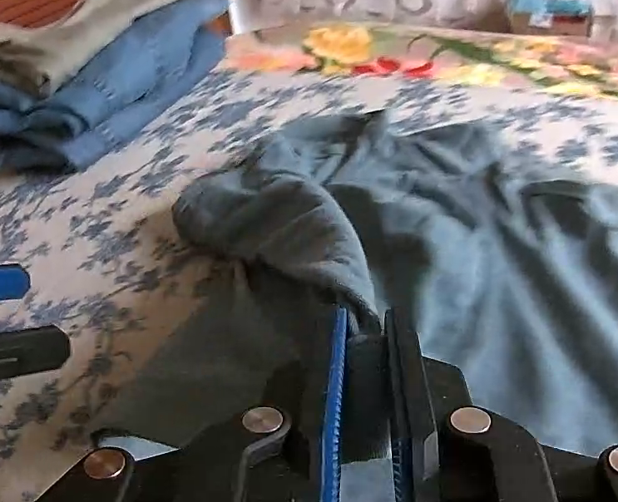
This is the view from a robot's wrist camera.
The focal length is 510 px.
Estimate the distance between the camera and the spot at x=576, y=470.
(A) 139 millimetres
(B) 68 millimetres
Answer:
B
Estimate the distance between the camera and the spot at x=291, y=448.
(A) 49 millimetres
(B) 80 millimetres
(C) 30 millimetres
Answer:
B
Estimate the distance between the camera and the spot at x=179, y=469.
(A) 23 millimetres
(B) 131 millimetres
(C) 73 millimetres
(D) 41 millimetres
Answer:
C
